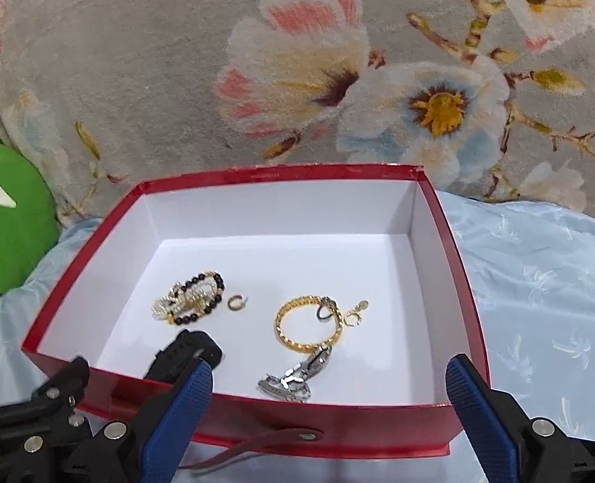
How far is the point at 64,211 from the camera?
0.503m

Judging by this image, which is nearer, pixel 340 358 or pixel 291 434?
pixel 291 434

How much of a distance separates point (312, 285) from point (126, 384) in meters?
0.199

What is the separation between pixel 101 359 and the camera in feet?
0.883

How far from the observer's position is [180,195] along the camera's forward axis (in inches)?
14.27

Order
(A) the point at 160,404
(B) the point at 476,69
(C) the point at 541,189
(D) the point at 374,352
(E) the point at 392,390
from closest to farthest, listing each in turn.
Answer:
(A) the point at 160,404, (E) the point at 392,390, (D) the point at 374,352, (B) the point at 476,69, (C) the point at 541,189

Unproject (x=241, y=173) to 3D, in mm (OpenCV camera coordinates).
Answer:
(-60, -72, 340)

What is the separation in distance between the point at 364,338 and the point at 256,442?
0.135 metres

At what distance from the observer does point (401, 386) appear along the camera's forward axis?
0.223 meters

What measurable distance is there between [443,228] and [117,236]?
319 mm

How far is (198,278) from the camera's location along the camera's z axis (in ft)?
1.108

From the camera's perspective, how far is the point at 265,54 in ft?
1.030

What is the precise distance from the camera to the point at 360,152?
395 mm

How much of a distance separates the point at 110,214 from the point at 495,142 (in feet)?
1.516

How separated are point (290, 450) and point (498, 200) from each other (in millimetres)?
418

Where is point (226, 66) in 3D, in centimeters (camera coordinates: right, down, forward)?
(-8.2, -19.7, 32.5)

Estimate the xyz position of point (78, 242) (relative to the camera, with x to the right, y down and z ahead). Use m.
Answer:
(-0.336, -0.008, 0.420)

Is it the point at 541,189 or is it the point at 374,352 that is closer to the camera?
the point at 374,352

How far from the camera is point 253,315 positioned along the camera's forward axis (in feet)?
0.968

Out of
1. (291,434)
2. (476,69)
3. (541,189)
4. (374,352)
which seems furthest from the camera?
(541,189)

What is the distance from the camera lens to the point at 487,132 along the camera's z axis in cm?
34.2

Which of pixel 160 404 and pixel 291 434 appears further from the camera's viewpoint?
pixel 291 434

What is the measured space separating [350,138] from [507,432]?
367 mm
